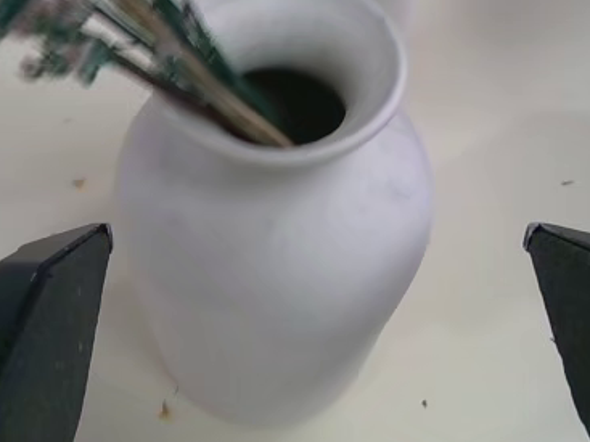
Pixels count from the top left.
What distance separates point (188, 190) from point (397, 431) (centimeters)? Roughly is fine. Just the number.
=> 13
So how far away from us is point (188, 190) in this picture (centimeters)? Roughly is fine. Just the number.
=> 12
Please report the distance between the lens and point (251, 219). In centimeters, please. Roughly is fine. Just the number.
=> 12
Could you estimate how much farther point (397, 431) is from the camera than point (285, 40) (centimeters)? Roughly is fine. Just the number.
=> 8
